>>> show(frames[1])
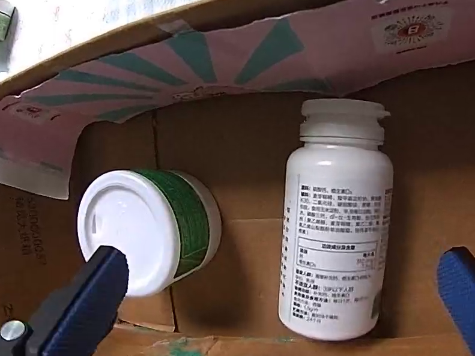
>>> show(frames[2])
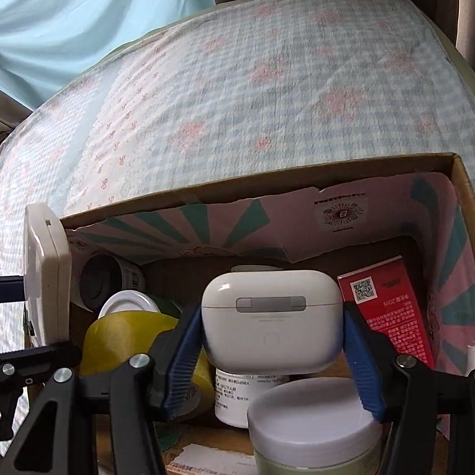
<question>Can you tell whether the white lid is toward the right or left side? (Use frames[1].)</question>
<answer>left</answer>
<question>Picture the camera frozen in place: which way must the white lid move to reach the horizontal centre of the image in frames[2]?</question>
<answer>left</answer>
